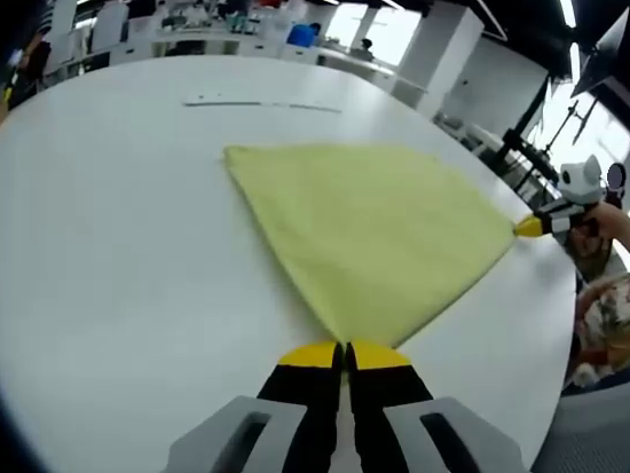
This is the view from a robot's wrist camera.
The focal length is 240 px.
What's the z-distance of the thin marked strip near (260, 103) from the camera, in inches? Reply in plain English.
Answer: The camera sees the thin marked strip near (260, 103) at a depth of 13.8 inches.
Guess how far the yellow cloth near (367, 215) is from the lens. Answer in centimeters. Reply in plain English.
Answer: The depth of the yellow cloth near (367, 215) is 21.0 centimeters.
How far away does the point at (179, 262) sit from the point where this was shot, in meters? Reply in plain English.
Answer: From where the picture was taken, the point at (179, 262) is about 0.137 meters away.
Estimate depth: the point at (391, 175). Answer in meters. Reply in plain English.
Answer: The point at (391, 175) appears at a camera distance of 0.276 meters.
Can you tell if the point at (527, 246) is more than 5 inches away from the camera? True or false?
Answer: true
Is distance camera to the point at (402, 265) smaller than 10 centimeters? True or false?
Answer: false
